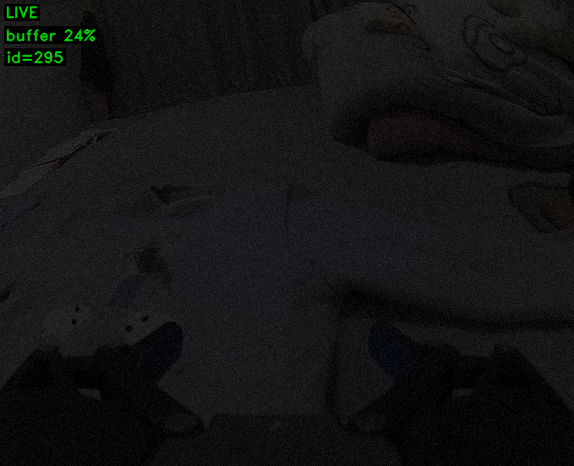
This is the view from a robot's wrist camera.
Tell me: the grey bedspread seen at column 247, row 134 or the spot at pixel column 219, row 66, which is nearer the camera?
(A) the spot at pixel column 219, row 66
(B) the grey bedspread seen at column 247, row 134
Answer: (B)
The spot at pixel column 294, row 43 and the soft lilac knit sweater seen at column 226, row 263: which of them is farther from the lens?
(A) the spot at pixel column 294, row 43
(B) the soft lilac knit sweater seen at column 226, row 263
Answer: (A)
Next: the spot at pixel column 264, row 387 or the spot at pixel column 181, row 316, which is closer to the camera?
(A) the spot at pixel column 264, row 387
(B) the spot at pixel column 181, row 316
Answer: (A)
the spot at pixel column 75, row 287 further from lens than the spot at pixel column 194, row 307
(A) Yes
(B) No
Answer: (A)
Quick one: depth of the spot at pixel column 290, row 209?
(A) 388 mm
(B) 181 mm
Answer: (A)
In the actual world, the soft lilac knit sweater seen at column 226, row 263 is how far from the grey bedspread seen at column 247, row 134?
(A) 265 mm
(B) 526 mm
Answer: (B)
